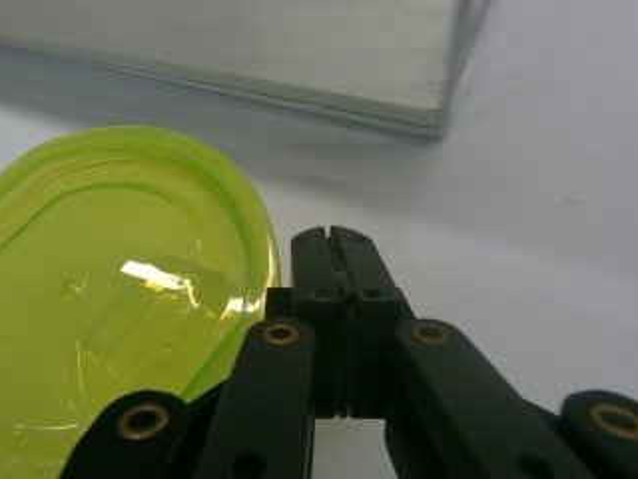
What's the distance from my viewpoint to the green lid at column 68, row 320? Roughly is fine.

15 centimeters

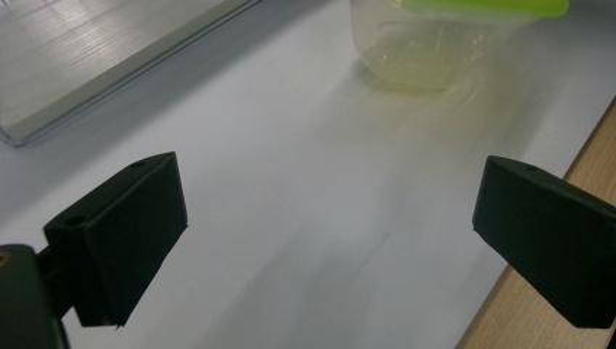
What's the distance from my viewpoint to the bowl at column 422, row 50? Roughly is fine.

21 centimeters

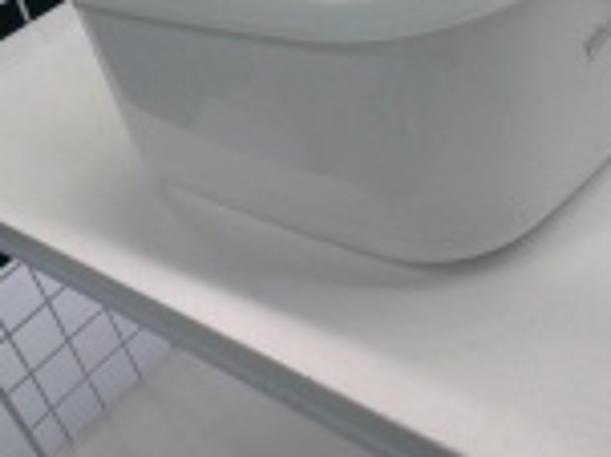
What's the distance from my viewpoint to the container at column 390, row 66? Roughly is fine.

15 centimeters

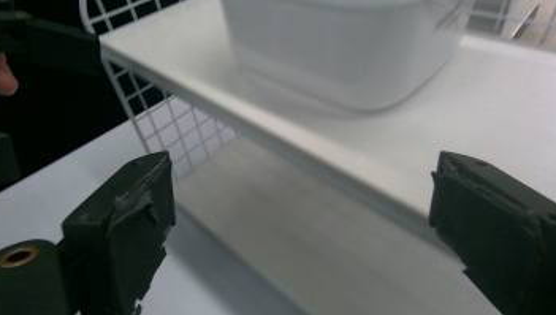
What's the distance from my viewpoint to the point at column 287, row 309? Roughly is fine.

31 centimeters

